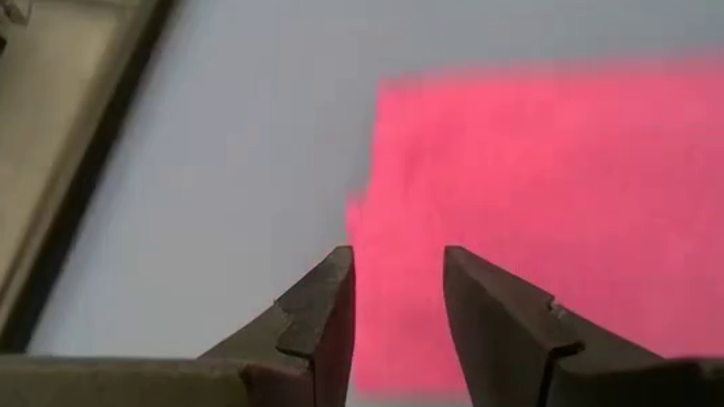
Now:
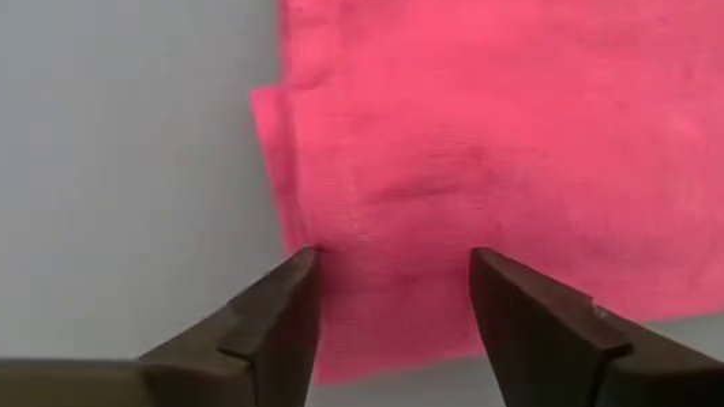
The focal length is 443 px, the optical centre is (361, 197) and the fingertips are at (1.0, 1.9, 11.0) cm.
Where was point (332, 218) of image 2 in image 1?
[373, 274]
